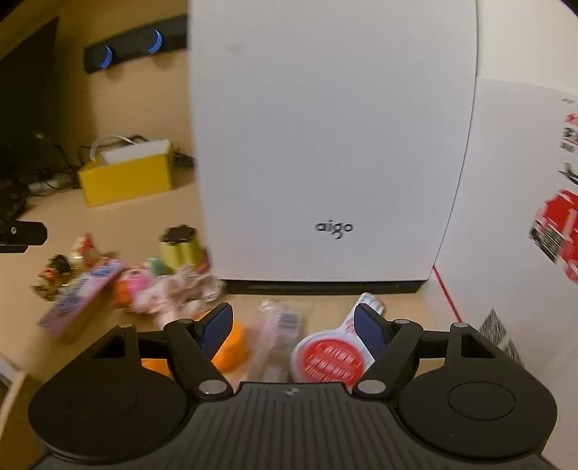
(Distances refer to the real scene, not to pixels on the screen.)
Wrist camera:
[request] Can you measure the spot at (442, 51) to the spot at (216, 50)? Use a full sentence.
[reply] In the real scene, the spot at (442, 51) and the spot at (216, 50) are separated by 15.4 cm, point to point.
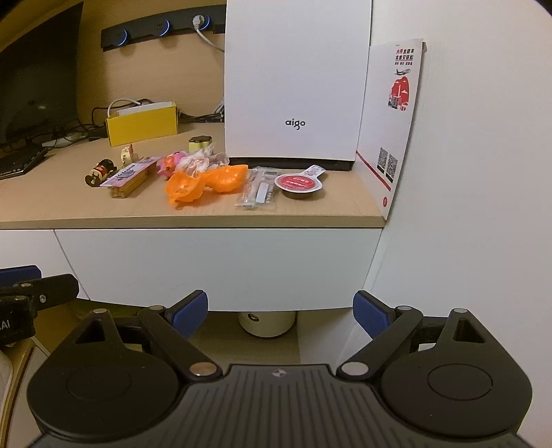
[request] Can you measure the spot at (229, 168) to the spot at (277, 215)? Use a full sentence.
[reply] In the real scene, the spot at (229, 168) and the spot at (277, 215) are separated by 9.7 cm, point to point.
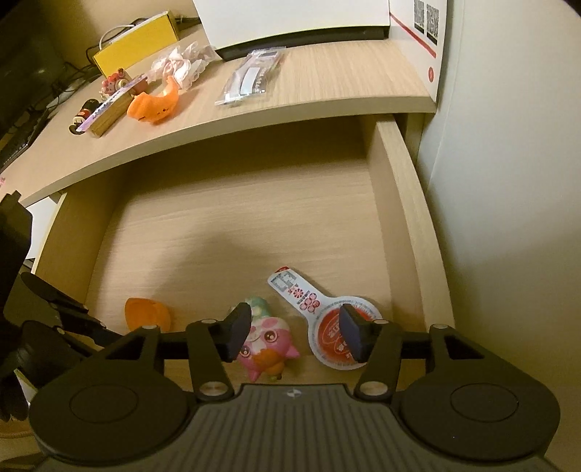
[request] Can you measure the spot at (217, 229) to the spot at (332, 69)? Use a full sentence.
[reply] In the real scene, the spot at (217, 229) and the spot at (332, 69) are separated by 21.0 cm, point to point.
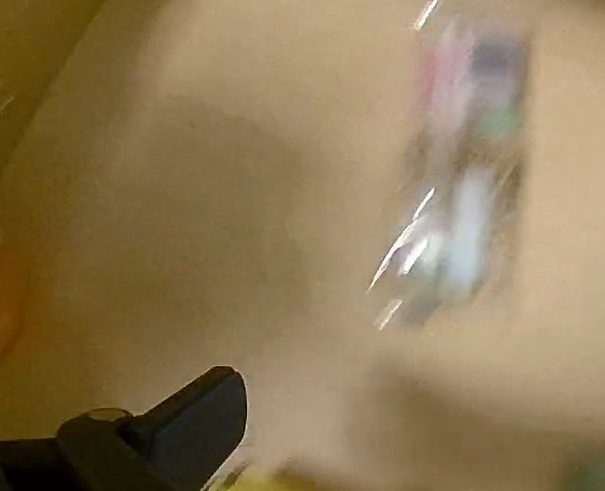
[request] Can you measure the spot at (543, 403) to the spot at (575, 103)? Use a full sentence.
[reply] In the real scene, the spot at (543, 403) and the spot at (575, 103) are separated by 10.7 cm, point to point.
